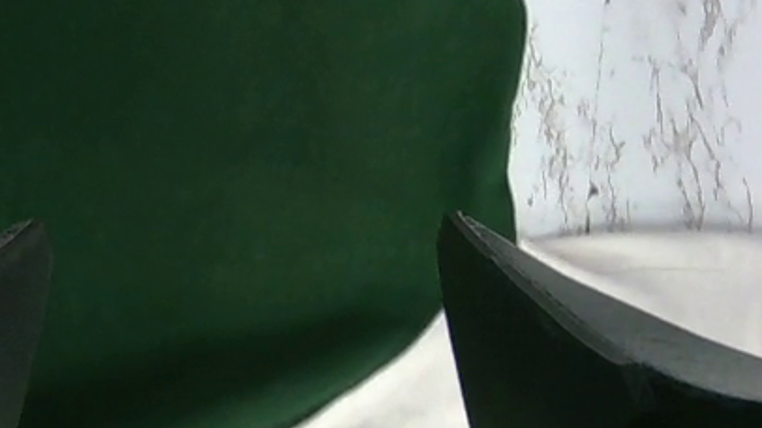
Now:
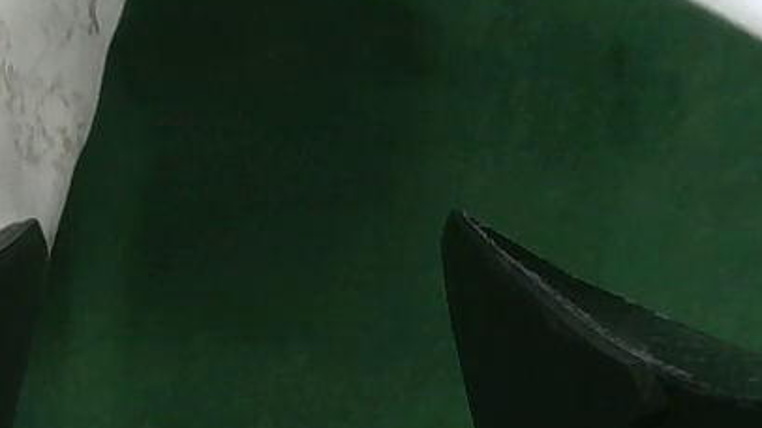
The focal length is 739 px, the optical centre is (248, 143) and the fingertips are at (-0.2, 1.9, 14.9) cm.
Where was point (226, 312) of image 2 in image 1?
[51, 121]
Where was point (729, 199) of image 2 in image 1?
[377, 11]
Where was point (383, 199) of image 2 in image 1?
[155, 28]
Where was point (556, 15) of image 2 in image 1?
out of view
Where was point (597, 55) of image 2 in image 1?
out of view
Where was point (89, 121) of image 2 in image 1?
out of view
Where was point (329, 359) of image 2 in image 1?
[132, 153]
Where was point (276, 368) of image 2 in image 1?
[93, 163]
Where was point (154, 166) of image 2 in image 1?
out of view
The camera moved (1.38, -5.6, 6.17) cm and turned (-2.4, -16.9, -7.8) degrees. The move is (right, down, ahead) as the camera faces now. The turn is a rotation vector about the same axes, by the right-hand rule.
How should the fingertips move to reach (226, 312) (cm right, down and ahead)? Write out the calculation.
In image 1: (51, 121)
Lens distortion: small
Corrected for the turn = (51, 121) rotated by (2.4, 16.9, 7.8) degrees = (279, 80)
Disparity in y = 80 - 312 = -232 px
Pixels from centre = 80 - 143 = -63 px
Depth = (focal length * move down - pixels from centre * move ahead) / disparity = (739 * (-5.6) - (-63) * 6.17) / (-232) = (-4138.4 - (-388.71)) / (-232) = -3749.69 / (-232) = 16.2 cm
Right of the camera = (x - centre x) * depth / focal length = (226 - 248) * 16.2 / 739 = -0.5 cm
Down from the camera = (y - centre y) * depth / focal length = (312 - 143) * 16.2 / 739 = 3.7 cm
Offset = (right, down, depth) - fingertips = (-0.5, 3.7, 16.2) - (-0.2, 1.9, 14.9) = (-0.3, 1.8, 1.3) cm
If I closed now, would that point be between the fingertips? no
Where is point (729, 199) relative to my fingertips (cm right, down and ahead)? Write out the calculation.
In image 1: (377, 11)
Lens distortion: small
Corrected for the turn = (377, 11) rotated by (2.4, 16.9, 7.8) degrees = (645, 0)
Disparity in y = 0 - 199 = -199 px
Pixels from centre = 0 - 143 = -143 px
Depth = (focal length * move down - pixels from centre * move ahead) / disparity = (739 * (-5.6) - (-143) * 6.17) / (-199) = (-4138.4 - (-882.31)) / (-199) = -3256.09 / (-199) = 16.4 cm
Right of the camera = (x - centre x) * depth / focal length = (729 - 248) * 16.4 / 739 = 10.7 cm
Down from the camera = (y - centre y) * depth / focal length = (199 - 143) * 16.4 / 739 = 1.2 cm
Offset = (right, down, depth) - fingertips = (10.7, 1.2, 16.4) - (-0.2, 1.9, 14.9) = (10.9, -0.7, 1.5) cm
If I closed now, would that point be between the fingertips? no
